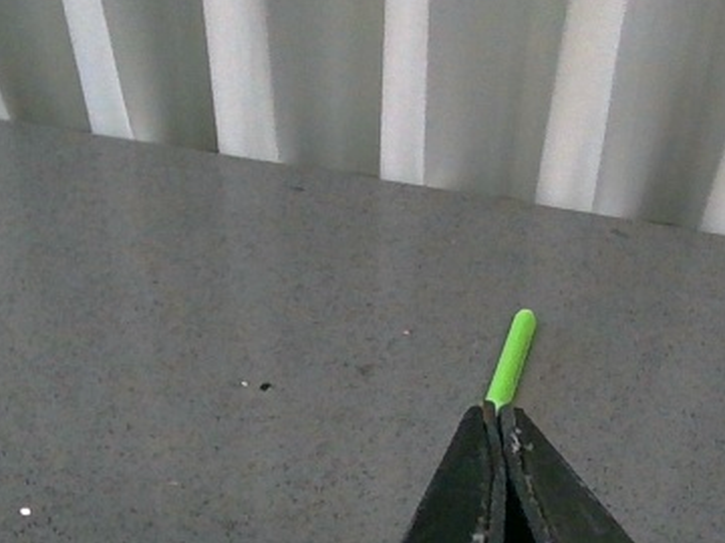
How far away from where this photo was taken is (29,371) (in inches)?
20.11

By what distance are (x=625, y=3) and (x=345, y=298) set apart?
0.958 ft

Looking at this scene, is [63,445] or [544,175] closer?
[63,445]

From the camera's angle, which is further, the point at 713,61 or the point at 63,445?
the point at 713,61

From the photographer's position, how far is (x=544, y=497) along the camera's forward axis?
0.080m

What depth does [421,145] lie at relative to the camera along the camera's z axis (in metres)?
0.680

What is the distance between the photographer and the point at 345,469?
0.445 meters

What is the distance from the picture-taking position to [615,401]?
1.609 ft

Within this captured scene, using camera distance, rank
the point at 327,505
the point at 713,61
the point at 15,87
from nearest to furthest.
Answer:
the point at 327,505, the point at 713,61, the point at 15,87

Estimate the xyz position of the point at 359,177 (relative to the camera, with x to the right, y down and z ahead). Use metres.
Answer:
(-0.002, -0.084, 0.727)

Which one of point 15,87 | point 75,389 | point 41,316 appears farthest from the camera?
point 15,87

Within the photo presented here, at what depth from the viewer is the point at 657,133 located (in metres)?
0.640

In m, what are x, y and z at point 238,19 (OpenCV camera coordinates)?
(-0.100, -0.206, 0.660)

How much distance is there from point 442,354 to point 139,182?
1.109 feet

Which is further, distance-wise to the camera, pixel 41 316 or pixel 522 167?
pixel 522 167

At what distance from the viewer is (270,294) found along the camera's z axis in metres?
0.578

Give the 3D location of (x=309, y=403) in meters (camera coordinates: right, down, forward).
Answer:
(-0.032, 0.079, 0.488)

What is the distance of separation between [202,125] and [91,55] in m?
0.114

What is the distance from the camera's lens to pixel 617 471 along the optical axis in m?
0.444

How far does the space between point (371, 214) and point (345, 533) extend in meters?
0.320

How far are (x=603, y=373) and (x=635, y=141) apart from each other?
223 millimetres

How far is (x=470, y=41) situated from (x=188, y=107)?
286 mm

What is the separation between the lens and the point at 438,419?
47.7 centimetres
